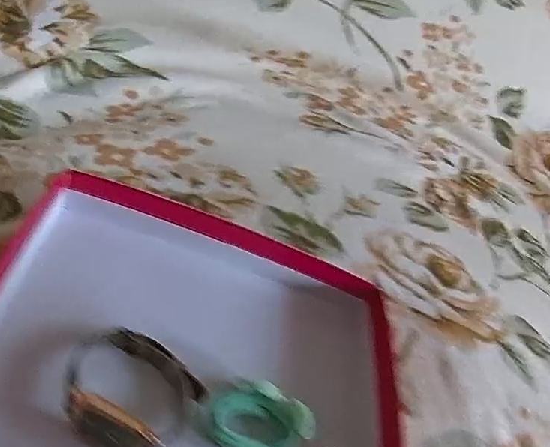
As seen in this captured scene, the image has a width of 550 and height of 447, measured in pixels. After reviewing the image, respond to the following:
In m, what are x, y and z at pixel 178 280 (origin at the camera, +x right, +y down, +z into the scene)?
(-0.055, 0.032, 0.261)

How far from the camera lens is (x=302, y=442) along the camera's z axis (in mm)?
216

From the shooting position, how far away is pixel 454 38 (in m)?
0.526

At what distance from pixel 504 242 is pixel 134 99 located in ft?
1.391

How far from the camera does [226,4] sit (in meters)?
0.424

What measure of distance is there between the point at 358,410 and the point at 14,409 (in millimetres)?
182

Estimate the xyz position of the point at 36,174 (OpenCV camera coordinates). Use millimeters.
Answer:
(-156, -40, 283)

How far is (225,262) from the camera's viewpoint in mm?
286

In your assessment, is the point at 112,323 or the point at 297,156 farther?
the point at 297,156

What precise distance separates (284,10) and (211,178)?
0.221 metres

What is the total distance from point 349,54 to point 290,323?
1.110 ft

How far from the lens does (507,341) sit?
359 mm

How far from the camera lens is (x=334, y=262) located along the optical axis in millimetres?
331

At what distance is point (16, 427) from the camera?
157mm

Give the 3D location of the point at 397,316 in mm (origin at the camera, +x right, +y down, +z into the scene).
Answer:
(88, 62, 320)

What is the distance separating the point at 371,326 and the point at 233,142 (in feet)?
0.638

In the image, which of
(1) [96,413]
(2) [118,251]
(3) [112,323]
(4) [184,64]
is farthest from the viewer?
(4) [184,64]

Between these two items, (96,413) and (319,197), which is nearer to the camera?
(96,413)

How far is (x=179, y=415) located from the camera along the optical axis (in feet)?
0.640

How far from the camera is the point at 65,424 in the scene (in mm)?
169

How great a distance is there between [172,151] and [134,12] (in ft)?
0.512

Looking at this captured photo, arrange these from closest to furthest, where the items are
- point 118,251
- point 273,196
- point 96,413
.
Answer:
point 96,413 < point 118,251 < point 273,196
